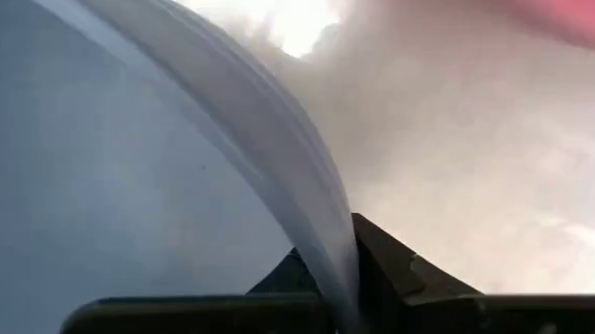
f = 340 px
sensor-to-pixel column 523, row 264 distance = 0.153 m
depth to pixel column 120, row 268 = 0.149 m
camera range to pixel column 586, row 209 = 0.142 m
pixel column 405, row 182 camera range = 0.153 m
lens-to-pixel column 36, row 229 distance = 0.145 m
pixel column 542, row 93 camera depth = 0.135 m
